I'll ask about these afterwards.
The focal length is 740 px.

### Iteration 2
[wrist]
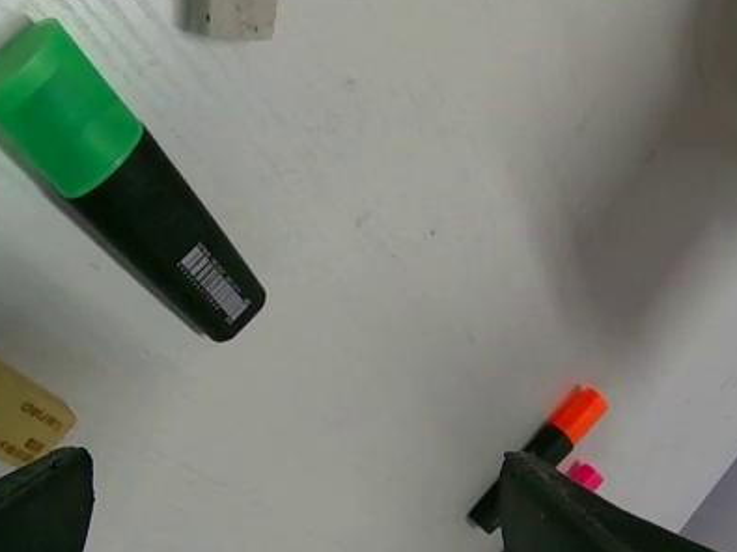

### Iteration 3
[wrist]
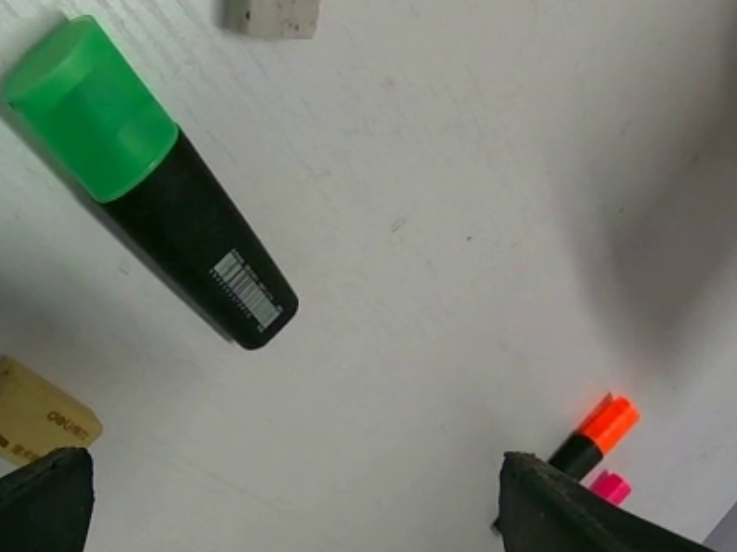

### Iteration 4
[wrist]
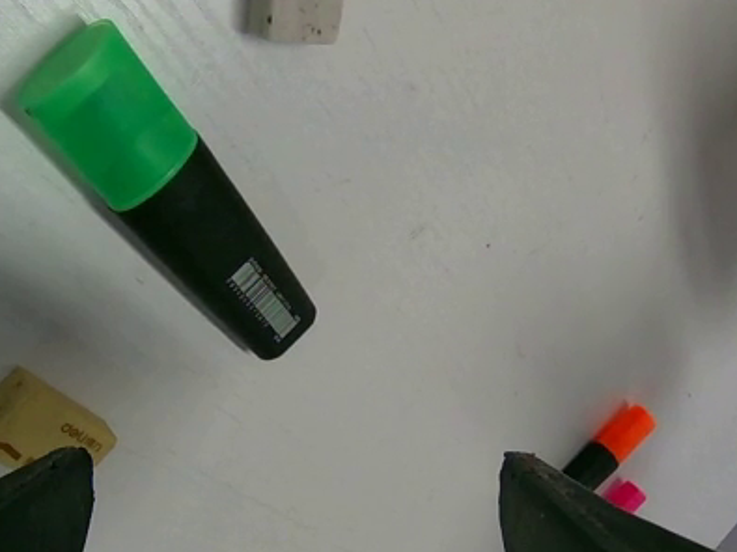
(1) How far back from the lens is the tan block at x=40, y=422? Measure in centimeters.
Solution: 18.7 cm
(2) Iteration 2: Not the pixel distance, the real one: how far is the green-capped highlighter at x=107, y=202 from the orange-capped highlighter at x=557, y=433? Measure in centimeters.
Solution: 32.0 cm
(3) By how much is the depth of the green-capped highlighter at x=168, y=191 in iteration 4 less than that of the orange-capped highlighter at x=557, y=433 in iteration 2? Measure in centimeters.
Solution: 25.8 cm
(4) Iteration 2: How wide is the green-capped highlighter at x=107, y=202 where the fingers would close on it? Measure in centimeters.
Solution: 2.8 cm
